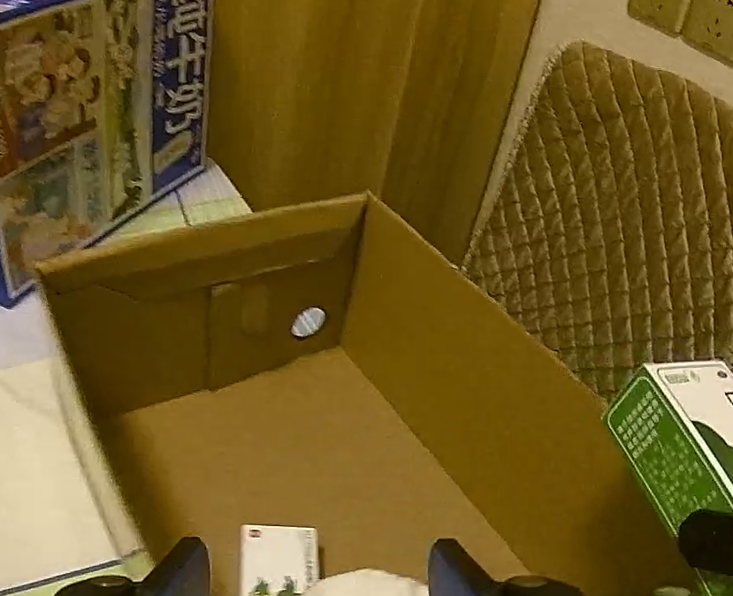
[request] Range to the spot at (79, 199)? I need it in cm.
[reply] approx. 50.0 cm
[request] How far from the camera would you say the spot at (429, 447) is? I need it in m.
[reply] approx. 0.428 m
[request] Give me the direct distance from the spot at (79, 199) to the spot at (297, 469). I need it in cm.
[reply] approx. 28.7 cm
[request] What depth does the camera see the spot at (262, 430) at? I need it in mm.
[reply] approx. 417 mm
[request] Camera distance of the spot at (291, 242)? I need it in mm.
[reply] approx. 399 mm
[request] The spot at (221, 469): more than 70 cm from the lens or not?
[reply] no
